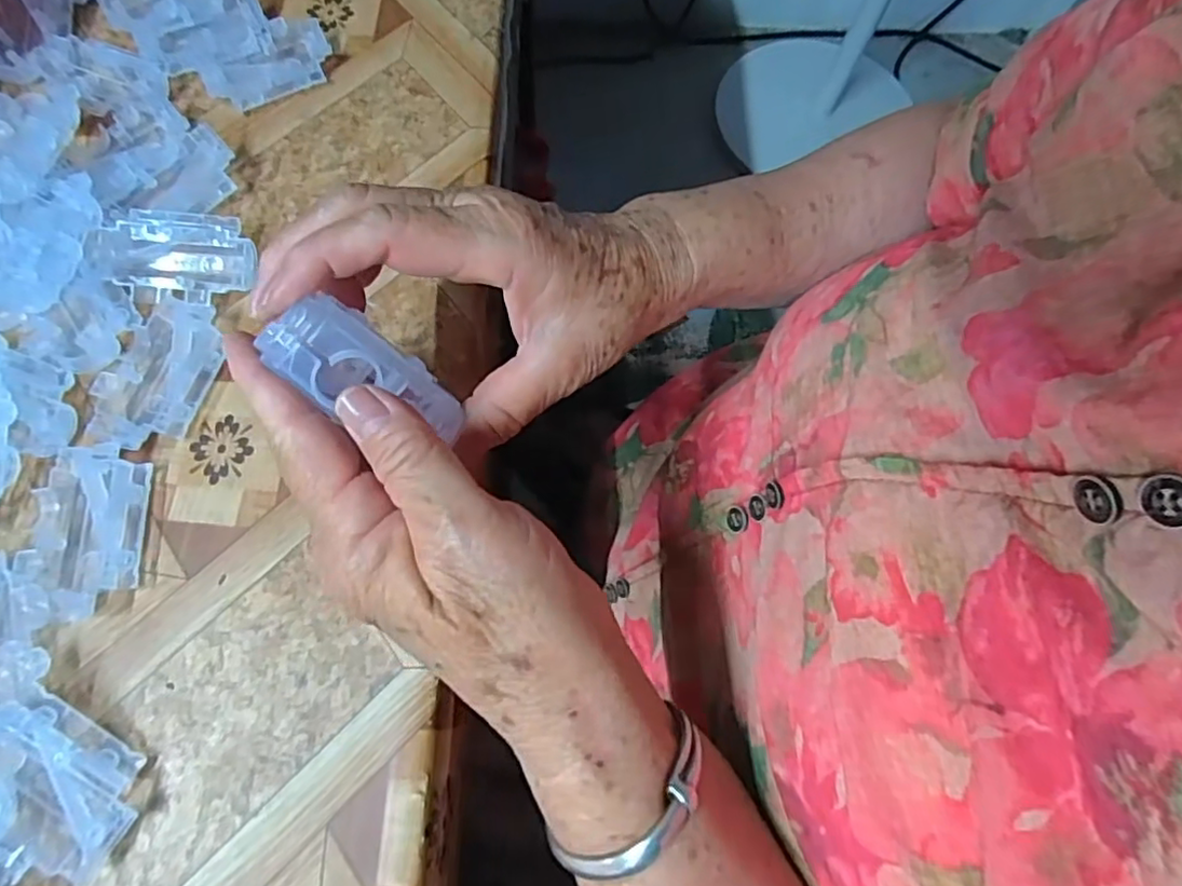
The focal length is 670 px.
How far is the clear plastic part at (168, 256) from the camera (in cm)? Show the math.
Opposite edges: (99, 247), (257, 263)
True size ≈ 7.6 cm
Size in pixels = sqrt((257 - 99)^2 + (263 - 247)^2) = 159 px
Distance = focal length * true size / size in pixels = 670 * 7.6 / 159 = 32.0 cm
